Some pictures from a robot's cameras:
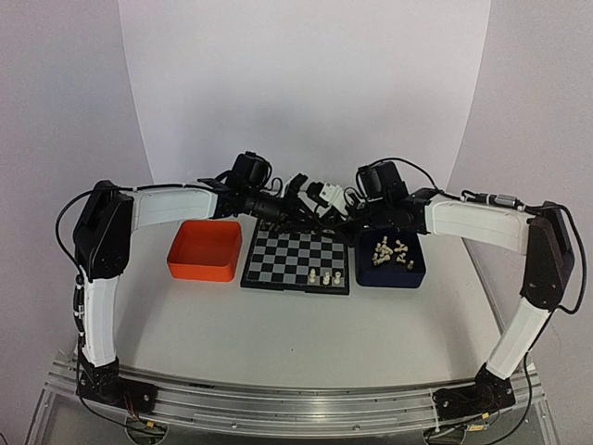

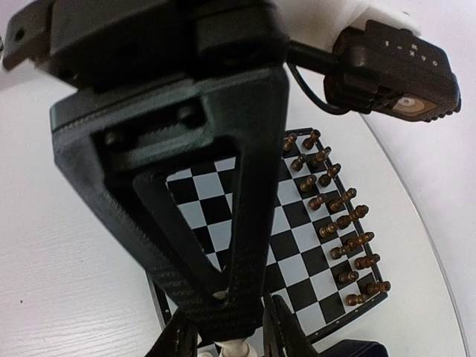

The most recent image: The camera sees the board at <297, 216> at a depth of 31.0 centimetres.
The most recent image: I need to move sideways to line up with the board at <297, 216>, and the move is 8.3 centimetres to the right.
